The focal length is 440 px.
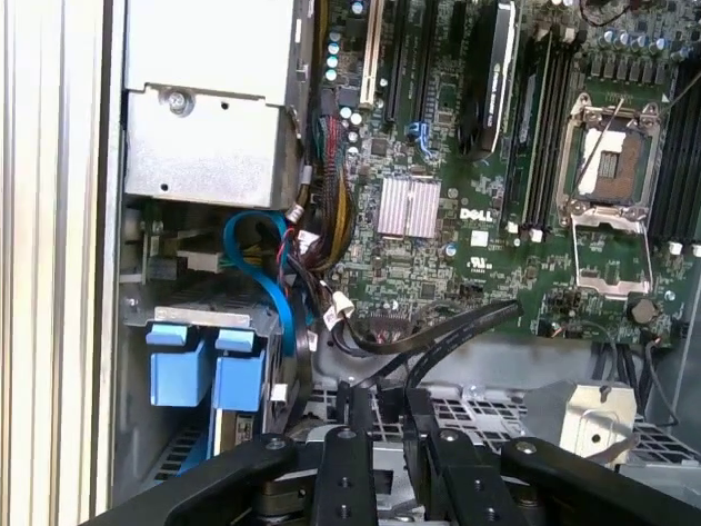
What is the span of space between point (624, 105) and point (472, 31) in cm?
13.4

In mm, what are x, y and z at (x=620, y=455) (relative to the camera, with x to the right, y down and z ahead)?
(179, 128, 287)

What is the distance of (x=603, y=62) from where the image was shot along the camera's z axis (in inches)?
13.04

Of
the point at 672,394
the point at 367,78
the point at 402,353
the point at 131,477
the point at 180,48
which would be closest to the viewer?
the point at 180,48

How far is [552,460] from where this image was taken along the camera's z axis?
0.334 feet

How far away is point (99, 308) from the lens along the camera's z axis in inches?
7.39

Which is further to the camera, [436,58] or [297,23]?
[436,58]

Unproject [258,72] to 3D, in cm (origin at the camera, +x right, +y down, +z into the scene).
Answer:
(-3.8, -7.8, 18.1)

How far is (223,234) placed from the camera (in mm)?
262

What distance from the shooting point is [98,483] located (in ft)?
0.655

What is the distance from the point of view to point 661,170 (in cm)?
34.4

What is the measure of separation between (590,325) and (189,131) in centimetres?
33.6

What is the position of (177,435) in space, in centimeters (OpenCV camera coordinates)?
(-12.2, 12.1, 30.6)

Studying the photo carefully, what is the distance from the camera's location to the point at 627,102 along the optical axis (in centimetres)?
33.7

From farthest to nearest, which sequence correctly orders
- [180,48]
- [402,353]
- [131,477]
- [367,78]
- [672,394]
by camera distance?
1. [672,394]
2. [402,353]
3. [367,78]
4. [131,477]
5. [180,48]

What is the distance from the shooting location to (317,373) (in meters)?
0.366

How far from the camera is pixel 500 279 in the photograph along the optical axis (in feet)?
1.152

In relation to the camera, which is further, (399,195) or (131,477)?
(399,195)

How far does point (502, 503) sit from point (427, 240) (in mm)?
270

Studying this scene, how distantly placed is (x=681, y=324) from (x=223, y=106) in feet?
1.283

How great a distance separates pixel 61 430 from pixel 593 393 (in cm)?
29.9

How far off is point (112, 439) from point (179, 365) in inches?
1.79

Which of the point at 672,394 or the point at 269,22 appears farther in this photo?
the point at 672,394
